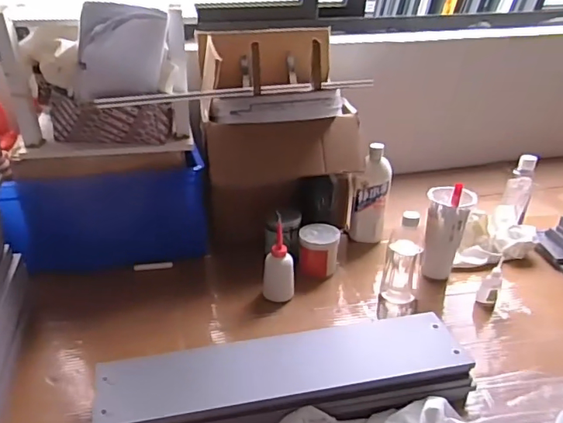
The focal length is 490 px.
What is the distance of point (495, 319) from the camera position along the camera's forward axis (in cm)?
105.5

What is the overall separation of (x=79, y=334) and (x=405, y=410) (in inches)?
24.81

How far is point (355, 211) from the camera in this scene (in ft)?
4.026

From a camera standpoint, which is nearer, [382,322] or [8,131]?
[382,322]

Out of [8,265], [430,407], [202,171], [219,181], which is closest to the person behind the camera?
[430,407]

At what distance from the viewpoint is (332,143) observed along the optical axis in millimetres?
1142

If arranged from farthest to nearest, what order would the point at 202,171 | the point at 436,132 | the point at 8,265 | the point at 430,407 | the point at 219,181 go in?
the point at 436,132
the point at 219,181
the point at 202,171
the point at 8,265
the point at 430,407

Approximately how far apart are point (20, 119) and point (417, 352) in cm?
86.4

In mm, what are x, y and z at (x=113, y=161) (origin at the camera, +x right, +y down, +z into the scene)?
(-353, -100, 1041)

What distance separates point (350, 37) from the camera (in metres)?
1.581

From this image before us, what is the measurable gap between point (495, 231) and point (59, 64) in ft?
3.463

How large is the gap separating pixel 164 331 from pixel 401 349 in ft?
1.469

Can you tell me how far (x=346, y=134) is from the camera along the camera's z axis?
1.151 m

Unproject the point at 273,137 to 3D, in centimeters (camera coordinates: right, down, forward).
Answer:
(-2.2, -16.1, 118.1)

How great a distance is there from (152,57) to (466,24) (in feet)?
3.568

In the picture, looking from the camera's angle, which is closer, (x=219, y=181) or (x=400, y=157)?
(x=219, y=181)

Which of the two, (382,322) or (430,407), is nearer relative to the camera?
(430,407)

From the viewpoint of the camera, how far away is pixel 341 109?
1215mm

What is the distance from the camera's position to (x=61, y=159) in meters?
1.005

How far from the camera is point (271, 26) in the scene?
145.2 centimetres

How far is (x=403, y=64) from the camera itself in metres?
1.880

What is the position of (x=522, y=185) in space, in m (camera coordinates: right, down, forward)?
(0.584, -0.051, 1.274)

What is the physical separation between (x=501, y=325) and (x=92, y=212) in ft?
2.950
